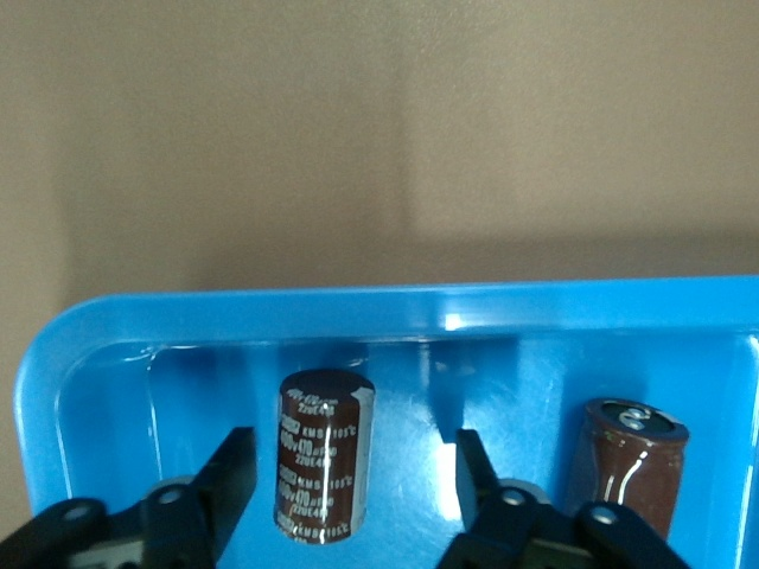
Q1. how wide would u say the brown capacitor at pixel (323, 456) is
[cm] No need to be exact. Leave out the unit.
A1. 3

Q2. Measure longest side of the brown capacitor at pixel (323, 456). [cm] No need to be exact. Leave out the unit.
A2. 5

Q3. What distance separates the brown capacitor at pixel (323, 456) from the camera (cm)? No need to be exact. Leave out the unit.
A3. 13

